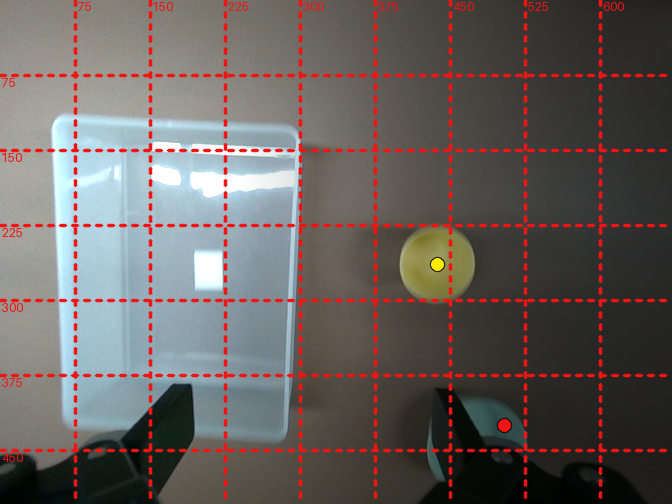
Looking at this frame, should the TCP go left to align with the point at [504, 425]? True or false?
false
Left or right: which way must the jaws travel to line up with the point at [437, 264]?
Right, that's it.
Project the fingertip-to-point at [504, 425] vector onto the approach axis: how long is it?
Around 13.0 inches forward.
